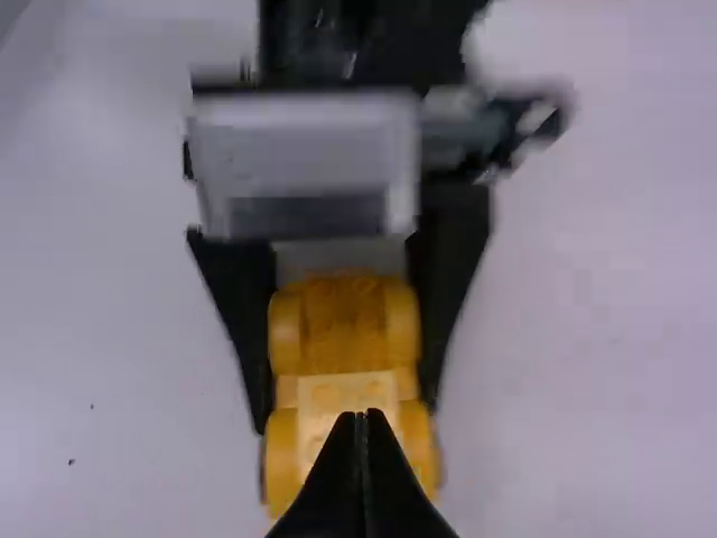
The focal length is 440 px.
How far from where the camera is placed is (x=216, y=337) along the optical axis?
0.184m

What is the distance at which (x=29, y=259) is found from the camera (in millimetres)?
204

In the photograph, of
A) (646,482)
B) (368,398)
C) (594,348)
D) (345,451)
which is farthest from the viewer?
(594,348)

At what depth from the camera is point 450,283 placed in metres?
0.140

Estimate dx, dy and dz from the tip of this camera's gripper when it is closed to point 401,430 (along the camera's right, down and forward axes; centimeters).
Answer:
(1.2, 1.2, 3.5)

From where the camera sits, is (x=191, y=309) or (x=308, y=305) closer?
(x=308, y=305)

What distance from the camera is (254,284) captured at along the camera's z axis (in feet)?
0.465

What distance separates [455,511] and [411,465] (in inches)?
1.62

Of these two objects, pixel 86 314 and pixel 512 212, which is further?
pixel 512 212

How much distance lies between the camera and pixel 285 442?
0.429 feet

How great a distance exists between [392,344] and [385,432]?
66mm

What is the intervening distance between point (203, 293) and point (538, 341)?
0.478 ft

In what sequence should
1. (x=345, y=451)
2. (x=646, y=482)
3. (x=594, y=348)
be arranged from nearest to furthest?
(x=345, y=451) < (x=646, y=482) < (x=594, y=348)

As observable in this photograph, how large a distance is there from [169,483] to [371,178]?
0.458ft

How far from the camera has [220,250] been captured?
5.33 inches

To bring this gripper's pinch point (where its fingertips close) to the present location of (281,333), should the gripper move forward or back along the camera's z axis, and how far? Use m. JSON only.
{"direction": "forward", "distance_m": 0.049}

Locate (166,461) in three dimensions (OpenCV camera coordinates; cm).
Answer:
(-7.1, 6.9, 16.0)

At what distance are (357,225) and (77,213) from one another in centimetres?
19.3

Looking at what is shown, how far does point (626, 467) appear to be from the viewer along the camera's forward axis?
15.8 cm

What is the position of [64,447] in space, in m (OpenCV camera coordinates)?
(-0.110, 0.065, 0.163)

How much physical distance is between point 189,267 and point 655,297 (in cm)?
20.9

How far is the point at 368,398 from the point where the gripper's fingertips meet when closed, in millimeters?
39

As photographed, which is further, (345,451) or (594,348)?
(594,348)

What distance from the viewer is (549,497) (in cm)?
15.3

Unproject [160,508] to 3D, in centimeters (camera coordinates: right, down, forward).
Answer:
(-7.0, 8.2, 15.2)

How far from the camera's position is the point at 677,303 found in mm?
190

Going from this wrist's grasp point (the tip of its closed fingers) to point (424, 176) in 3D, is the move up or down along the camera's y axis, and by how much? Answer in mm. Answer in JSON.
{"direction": "up", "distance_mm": 64}
